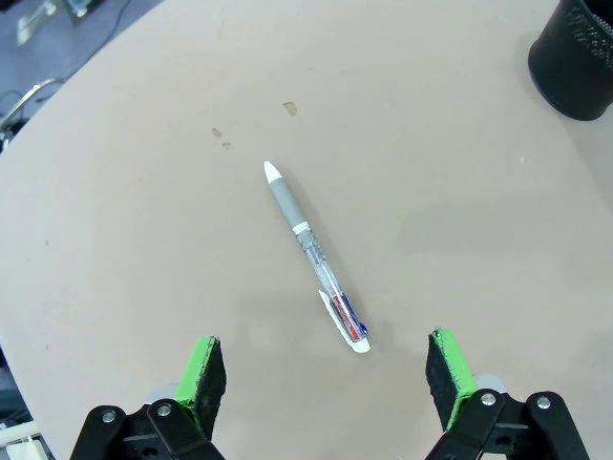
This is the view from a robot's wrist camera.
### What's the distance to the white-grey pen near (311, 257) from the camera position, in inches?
9.5 in

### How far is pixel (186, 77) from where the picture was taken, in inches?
11.2 in

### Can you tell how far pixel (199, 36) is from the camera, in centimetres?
29.0 cm

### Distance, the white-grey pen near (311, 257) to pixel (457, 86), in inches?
6.4 in

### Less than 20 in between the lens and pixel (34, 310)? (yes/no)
yes

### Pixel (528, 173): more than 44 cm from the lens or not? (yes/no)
no

